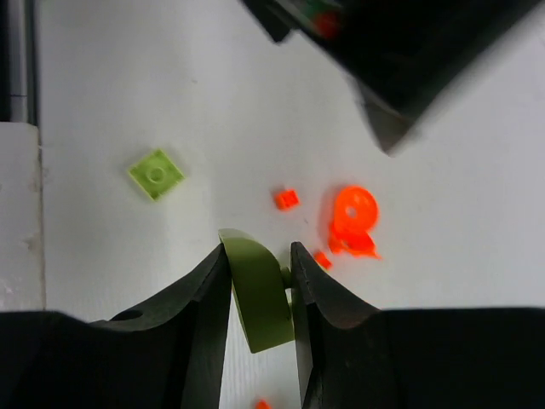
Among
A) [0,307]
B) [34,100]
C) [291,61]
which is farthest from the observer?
[291,61]

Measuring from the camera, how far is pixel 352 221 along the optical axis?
0.325 meters

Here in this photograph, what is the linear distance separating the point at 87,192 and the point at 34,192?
0.111 feet

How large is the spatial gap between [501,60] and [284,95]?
1.176 ft

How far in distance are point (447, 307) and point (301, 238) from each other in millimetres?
200

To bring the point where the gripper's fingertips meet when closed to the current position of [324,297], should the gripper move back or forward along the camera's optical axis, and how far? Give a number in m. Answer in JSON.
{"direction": "back", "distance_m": 0.065}

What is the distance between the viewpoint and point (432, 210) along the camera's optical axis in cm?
38.6

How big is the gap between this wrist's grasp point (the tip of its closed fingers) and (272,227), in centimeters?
15.9

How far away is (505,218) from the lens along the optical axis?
1.426 feet

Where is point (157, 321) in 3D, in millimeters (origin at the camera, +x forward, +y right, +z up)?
(67, -23, -23)

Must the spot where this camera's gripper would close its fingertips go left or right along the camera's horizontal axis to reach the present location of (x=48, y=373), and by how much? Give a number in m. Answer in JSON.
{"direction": "left", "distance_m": 0.017}

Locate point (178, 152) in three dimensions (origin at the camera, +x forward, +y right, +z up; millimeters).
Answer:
(284, -81, 46)

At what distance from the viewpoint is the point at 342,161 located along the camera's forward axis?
34.6cm

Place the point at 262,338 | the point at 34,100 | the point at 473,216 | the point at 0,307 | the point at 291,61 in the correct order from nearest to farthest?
the point at 262,338
the point at 0,307
the point at 34,100
the point at 291,61
the point at 473,216

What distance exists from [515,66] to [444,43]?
21.46 inches

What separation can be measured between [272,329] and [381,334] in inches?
4.48

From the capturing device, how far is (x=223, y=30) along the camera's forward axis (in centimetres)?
31.2

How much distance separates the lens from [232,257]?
0.132 m

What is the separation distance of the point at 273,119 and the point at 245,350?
0.689 feet

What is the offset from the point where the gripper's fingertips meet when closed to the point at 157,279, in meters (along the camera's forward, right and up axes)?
(0.117, -0.087, -0.038)

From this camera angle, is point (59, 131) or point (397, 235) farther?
point (397, 235)

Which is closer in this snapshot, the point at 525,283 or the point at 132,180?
the point at 132,180

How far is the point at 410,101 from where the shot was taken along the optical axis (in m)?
0.075

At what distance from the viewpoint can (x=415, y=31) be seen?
74mm

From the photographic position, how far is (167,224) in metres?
0.274

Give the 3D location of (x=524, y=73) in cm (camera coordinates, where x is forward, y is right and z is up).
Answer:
(49.0, 36.9, 19.6)
